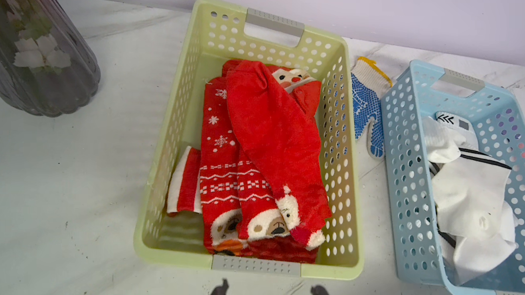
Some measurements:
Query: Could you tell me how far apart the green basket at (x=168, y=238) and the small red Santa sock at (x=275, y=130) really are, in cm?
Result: roughly 16.2 cm
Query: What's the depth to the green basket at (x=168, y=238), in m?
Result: roughly 0.296 m
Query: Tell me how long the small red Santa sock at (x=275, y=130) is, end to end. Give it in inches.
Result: roughly 7.3 in
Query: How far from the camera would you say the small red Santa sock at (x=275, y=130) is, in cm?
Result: roughly 30.8 cm
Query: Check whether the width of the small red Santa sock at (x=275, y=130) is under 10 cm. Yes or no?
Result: yes
